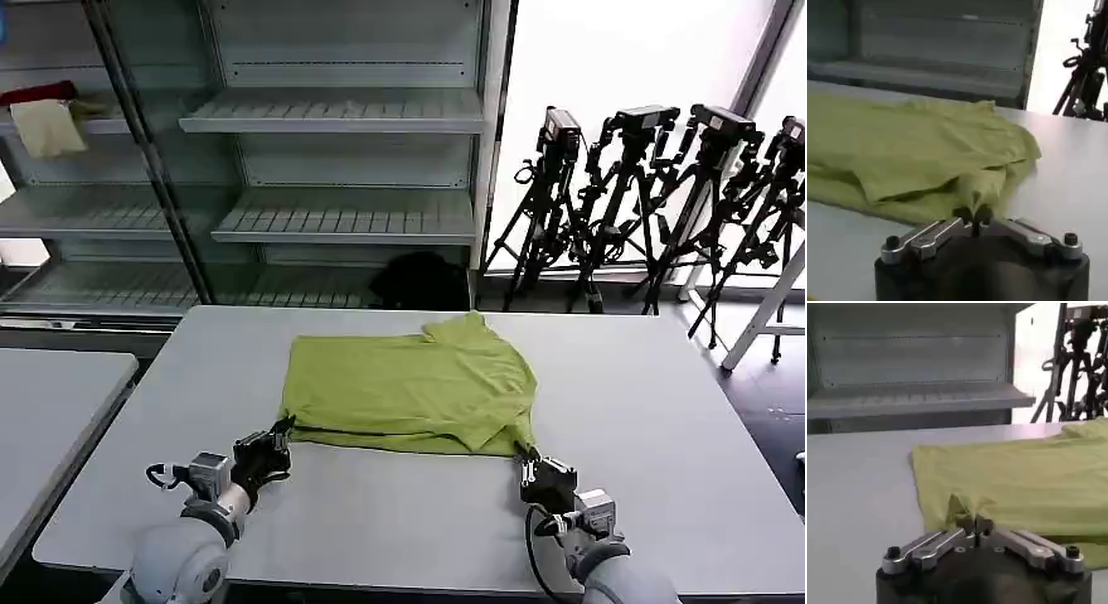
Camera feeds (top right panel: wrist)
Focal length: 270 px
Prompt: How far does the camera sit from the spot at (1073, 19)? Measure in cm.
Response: about 121.8 centimetres

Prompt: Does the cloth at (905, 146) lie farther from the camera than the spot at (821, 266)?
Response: yes

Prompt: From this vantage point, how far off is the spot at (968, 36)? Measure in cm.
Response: about 129.6 centimetres

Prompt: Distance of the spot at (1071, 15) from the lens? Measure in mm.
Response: about 1218 millimetres

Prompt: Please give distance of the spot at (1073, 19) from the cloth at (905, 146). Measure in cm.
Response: about 120.6 centimetres

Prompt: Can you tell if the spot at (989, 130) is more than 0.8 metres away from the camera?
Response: no

